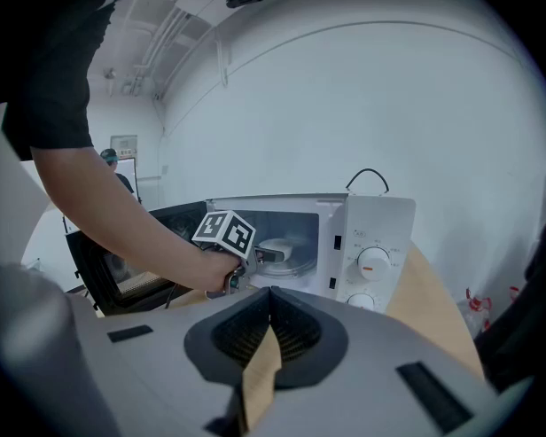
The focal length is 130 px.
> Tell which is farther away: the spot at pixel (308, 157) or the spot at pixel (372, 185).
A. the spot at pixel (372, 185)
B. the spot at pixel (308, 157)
B.
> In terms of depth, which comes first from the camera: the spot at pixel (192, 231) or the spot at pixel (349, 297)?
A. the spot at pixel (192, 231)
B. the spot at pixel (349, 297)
B.
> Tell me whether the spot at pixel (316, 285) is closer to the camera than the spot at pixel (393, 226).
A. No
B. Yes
A.
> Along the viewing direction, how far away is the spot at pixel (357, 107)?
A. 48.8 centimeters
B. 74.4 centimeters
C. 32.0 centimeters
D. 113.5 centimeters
A.
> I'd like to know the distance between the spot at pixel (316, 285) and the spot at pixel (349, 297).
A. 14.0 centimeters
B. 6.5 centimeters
B.
